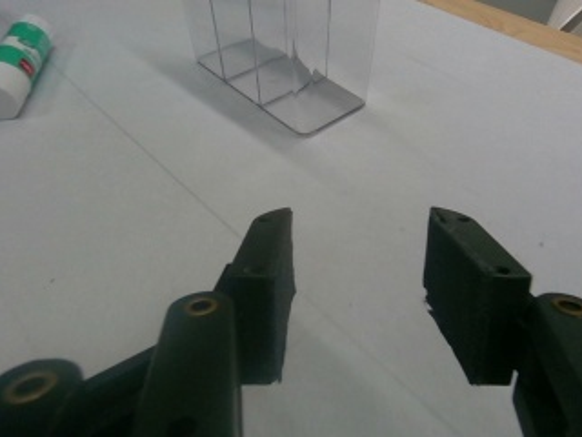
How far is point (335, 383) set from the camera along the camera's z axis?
15.0cm

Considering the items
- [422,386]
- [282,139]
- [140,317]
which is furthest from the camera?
[282,139]

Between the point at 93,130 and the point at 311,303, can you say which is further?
the point at 93,130

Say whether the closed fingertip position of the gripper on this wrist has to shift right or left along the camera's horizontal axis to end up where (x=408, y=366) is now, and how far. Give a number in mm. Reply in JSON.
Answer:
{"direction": "right", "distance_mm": 28}

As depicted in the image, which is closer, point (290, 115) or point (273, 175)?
point (273, 175)

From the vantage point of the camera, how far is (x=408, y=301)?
0.558ft

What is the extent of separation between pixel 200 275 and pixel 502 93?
0.792ft

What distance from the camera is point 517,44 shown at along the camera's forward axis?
0.316 m

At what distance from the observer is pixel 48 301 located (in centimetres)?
17.8

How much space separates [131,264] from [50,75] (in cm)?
19.4

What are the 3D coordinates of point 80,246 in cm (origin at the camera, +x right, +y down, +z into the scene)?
(-9.9, 1.3, 19.7)

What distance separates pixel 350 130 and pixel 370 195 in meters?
0.057

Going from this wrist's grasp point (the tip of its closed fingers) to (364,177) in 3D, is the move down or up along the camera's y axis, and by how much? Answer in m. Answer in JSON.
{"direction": "up", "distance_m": 0.030}

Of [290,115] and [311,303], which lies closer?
[311,303]

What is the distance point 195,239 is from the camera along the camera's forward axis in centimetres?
19.7

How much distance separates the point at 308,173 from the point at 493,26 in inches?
11.81

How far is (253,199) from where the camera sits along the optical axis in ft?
0.697

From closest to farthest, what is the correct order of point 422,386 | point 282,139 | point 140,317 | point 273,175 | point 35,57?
point 422,386, point 140,317, point 273,175, point 282,139, point 35,57

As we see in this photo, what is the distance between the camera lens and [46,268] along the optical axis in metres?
0.189

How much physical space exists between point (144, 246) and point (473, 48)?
0.294 m

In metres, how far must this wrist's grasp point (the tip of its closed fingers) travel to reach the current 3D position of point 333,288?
0.070

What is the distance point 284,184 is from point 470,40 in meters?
0.227

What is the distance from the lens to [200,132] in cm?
25.1

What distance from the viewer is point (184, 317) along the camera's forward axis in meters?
0.068

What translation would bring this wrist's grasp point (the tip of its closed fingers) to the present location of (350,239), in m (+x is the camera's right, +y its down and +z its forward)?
(0.011, 0.004, 0.082)

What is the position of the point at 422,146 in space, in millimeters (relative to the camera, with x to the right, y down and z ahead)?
(81, -44, 236)

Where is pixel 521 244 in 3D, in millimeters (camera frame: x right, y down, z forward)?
(115, 13, 187)
